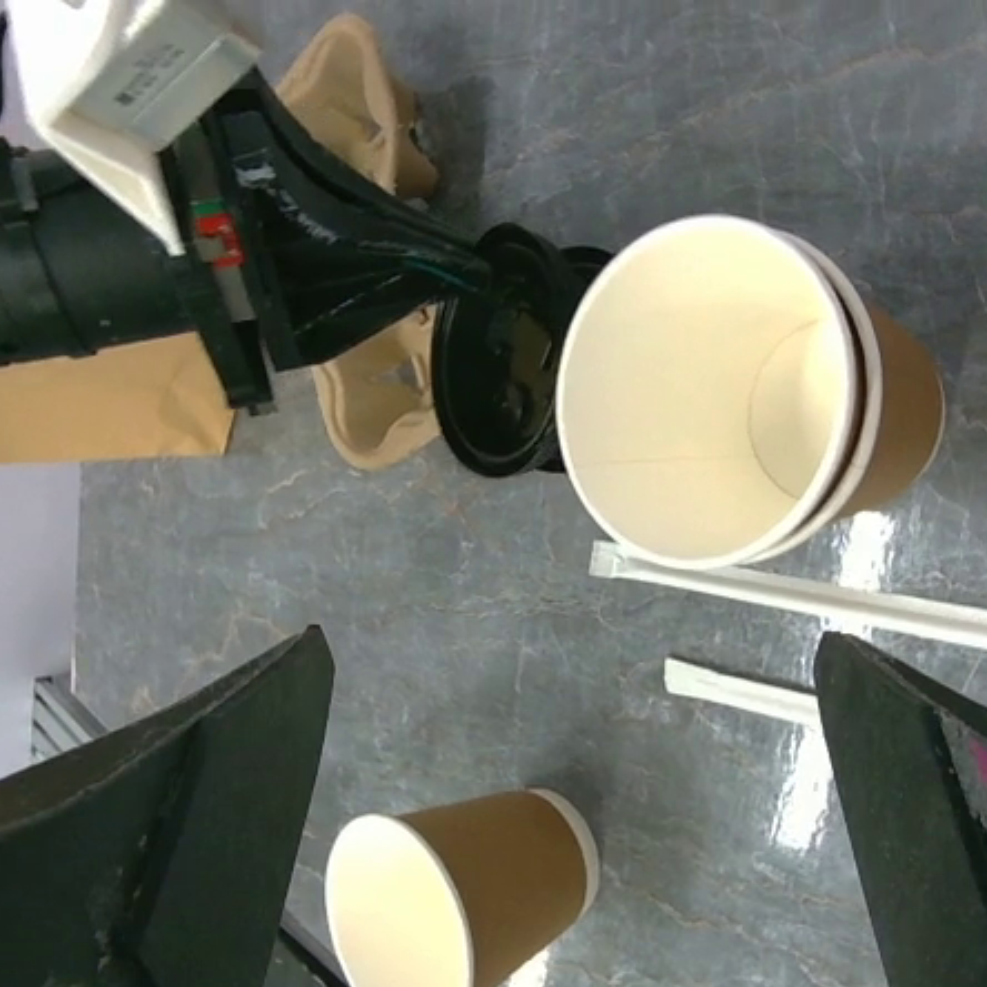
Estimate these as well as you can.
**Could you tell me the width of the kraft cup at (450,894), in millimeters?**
78 millimeters

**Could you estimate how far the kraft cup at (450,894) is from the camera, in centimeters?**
31.2 centimeters

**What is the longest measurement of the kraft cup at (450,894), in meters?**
0.113 meters

